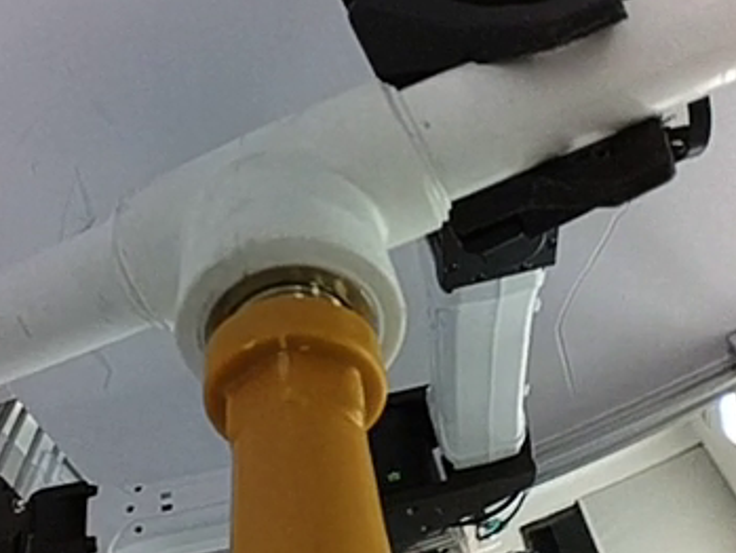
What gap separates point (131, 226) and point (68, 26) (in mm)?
446

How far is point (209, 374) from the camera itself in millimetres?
106

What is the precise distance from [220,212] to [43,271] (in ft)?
0.172

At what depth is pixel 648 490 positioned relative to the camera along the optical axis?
196.88 inches

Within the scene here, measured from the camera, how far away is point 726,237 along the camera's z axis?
0.643 meters

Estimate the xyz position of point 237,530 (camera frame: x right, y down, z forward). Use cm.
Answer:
(-1.5, 3.1, 8.2)

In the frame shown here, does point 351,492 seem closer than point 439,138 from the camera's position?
Yes

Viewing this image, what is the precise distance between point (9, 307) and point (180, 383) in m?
0.543

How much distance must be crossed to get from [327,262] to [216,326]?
0.069ft

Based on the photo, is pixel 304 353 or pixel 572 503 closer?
pixel 304 353

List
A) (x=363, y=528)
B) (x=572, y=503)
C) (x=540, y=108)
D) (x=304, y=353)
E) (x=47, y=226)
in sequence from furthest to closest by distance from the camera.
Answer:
(x=572, y=503), (x=47, y=226), (x=540, y=108), (x=304, y=353), (x=363, y=528)

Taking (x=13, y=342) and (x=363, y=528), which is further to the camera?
(x=13, y=342)

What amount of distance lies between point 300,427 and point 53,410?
2.202 feet

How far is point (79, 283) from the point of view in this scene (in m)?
0.145

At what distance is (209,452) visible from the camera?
0.720m

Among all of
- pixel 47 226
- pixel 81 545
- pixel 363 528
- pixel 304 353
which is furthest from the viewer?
pixel 47 226

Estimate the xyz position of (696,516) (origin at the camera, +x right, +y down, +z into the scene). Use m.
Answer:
(2.395, 1.743, 4.669)

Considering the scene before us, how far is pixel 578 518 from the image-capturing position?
4984 mm

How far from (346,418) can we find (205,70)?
489 millimetres

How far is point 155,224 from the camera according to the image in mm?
139

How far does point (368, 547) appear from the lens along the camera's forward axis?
0.257 ft

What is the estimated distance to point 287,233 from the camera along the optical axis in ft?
0.382

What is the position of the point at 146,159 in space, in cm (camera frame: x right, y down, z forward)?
(-18.1, -9.6, 56.5)
